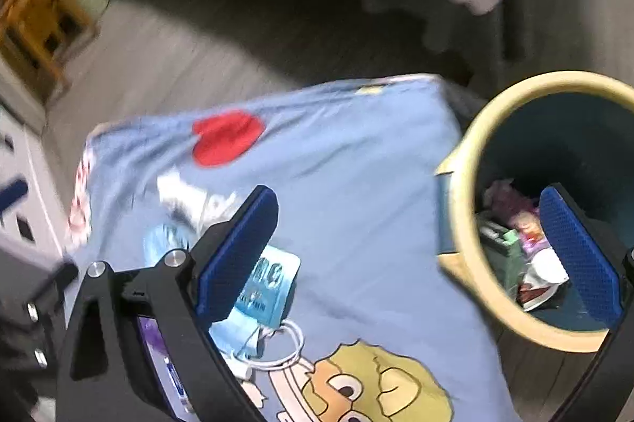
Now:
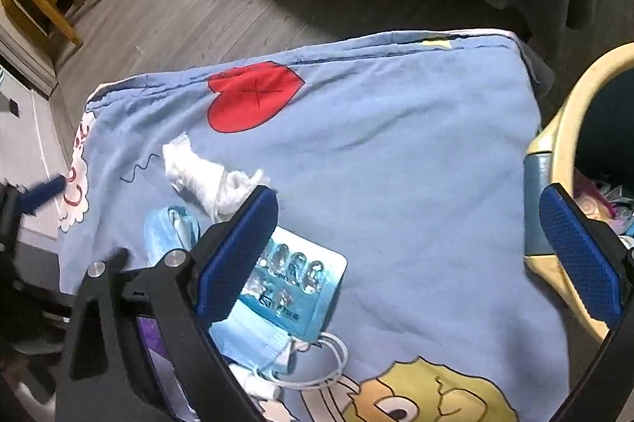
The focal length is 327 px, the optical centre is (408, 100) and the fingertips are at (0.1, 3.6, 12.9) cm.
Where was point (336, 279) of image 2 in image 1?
[292, 276]
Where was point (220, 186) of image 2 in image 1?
[204, 207]
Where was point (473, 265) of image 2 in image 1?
[397, 264]
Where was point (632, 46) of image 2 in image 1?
[539, 78]
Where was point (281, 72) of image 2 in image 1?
[250, 117]
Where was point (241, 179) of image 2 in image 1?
[220, 201]
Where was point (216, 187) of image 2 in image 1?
[200, 208]
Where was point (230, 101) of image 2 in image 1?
[211, 141]
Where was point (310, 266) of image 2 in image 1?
[272, 266]
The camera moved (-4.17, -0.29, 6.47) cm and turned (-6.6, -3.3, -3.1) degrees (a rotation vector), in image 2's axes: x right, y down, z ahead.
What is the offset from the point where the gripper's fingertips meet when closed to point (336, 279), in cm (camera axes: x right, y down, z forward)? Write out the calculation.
Match in image 1: (292, 276)
Lens distortion: too large to triangulate
Estimated depth ≈ 18.2 cm
Right of the camera ≈ -4.5 cm
Down from the camera ≈ 11.4 cm
Offset = (right, down, depth) − fingertips = (-4.5, 11.4, 18.2) − (0.1, 3.6, 12.9) = (-4.6, 7.8, 5.3) cm
Between the fingers? no
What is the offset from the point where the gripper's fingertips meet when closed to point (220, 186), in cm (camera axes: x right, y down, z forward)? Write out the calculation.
Match in image 1: (204, 207)
Lens distortion: too large to triangulate
Estimated depth ≈ 19.4 cm
Right of the camera ≈ -13.0 cm
Down from the camera ≈ 5.9 cm
Offset = (right, down, depth) − fingertips = (-13.0, 5.9, 19.4) − (0.1, 3.6, 12.9) = (-13.1, 2.3, 6.5) cm
Between the fingers? no
